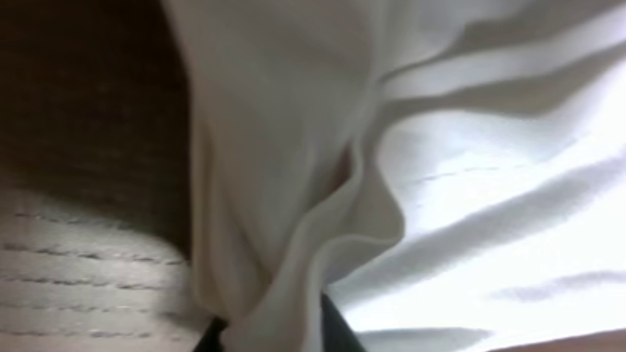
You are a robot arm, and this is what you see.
> Give the depth of the point at 301,122 relative to the camera. (Unit: m)
approx. 0.082 m
> Not the pixel distance, the real one: how far is the point at 456,108 from the point at 86,163? (Unit: m)
approx. 0.067 m
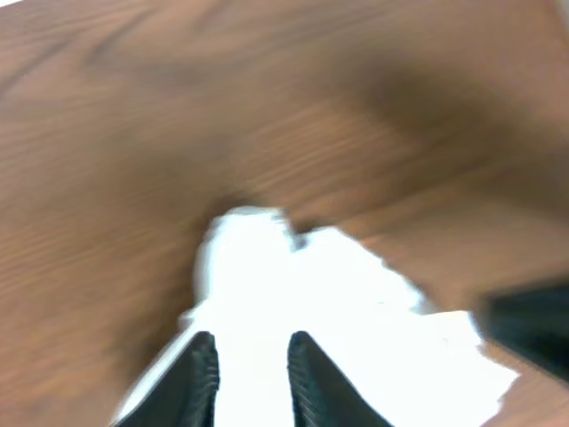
> Give the depth of the point at 408,375 relative to the camera. (Unit: m)
approx. 0.281 m
> Not the pixel distance, the real one: how far is the point at 528,65 from the point at 459,70? (Unit: m)
approx. 0.068 m
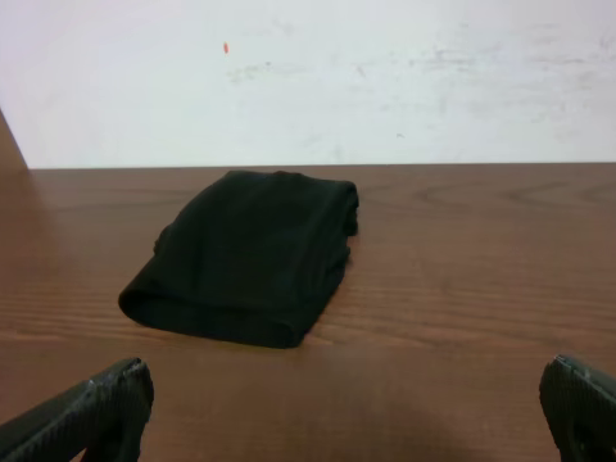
> Give the depth of the point at 9,216 relative to the camera. (Unit: m)
approx. 0.559 m
> Not the pixel distance, the real one: how far is the point at 504,37 from the point at 452,31? (Unit: m)
approx. 0.066 m
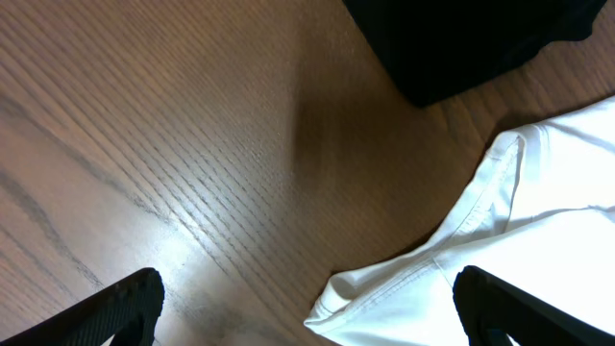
> Give the depth of the point at 534,252 relative to the camera. (Unit: m)
approx. 0.221 m
> Not the pixel distance, the real one: how far is the point at 155,70 from the point at 515,125? (Unit: m)
approx. 0.247 m
